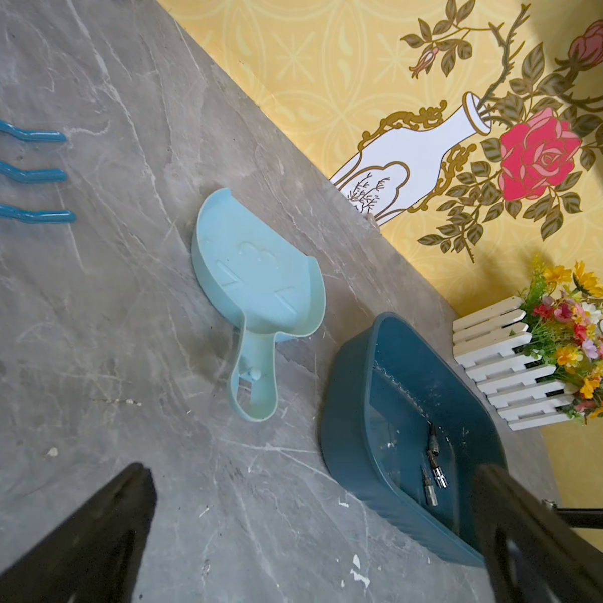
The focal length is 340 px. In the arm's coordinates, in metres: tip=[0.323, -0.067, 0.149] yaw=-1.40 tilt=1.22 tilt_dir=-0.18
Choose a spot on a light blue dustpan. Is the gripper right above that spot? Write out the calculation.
Light blue dustpan: pixel (260, 279)
Where the gripper would land: (125, 513)
Gap right in the picture ~ 0.070 m
Gap up in the picture ~ 0.184 m
Picture right, in the arm's axes = (cos(yaw), sin(yaw)) = (cos(-1.40), sin(-1.40)) = (0.170, -0.985)
Picture up, in the arm's axes = (-sin(yaw), cos(yaw)) = (0.985, 0.170)
Move = gap right * picture right + gap up * picture up = 0.070 * (0.170, -0.985) + 0.184 * (0.985, 0.170) = (0.193, -0.038) m
Goal = tip + move = (0.323, -0.067) + (0.193, -0.038) = (0.516, -0.105) m
Distance to move = sqrt(0.193**2 + (-0.038)**2) = 0.197 m
Lined up (within 0.02 m)? 0.197 >= 0.02, so no
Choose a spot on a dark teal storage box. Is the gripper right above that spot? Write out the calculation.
Dark teal storage box: pixel (393, 386)
Where the gripper would land: (125, 513)
Gap right in the picture ~ 0.271 m
Gap up in the picture ~ 0.134 m
Picture right, in the arm's axes = (cos(yaw), sin(yaw)) = (cos(-1.40), sin(-1.40)) = (0.170, -0.985)
Picture up, in the arm's axes = (-sin(yaw), cos(yaw)) = (0.985, 0.170)
Move = gap right * picture right + gap up * picture up = 0.271 * (0.170, -0.985) + 0.134 * (0.985, 0.170) = (0.178, -0.244) m
Goal = tip + move = (0.323, -0.067) + (0.178, -0.244) = (0.501, -0.311) m
Distance to move = sqrt(0.178**2 + (-0.244)**2) = 0.302 m
Lined up (within 0.02 m)? 0.302 >= 0.02, so no
